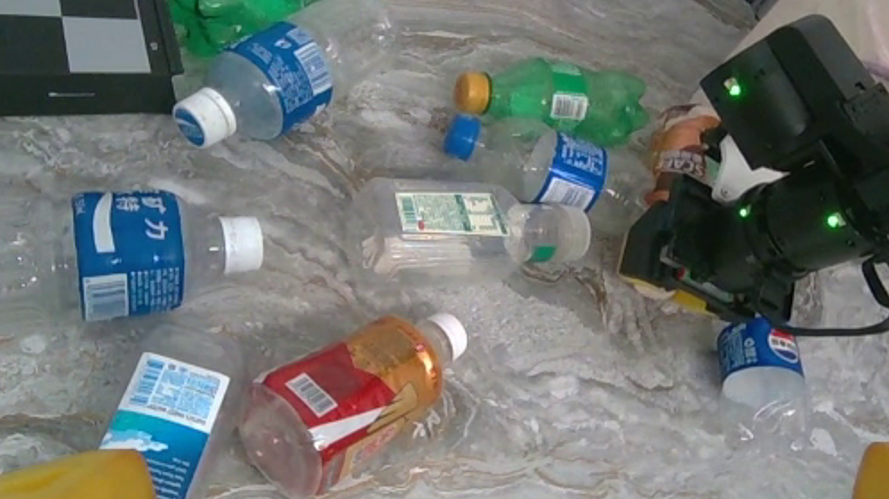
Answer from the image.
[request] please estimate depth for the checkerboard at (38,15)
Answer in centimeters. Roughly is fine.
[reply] I'd say 39 centimeters.
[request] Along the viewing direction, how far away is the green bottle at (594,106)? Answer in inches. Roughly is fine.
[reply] Estimated at 21 inches.
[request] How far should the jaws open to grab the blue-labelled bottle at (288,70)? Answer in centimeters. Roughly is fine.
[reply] Somewhere near 6 centimeters.
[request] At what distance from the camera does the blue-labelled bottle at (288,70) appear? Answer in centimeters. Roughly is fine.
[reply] Roughly 42 centimeters.
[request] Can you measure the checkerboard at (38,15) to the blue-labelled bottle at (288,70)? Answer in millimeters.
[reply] Estimated: 139 millimeters.
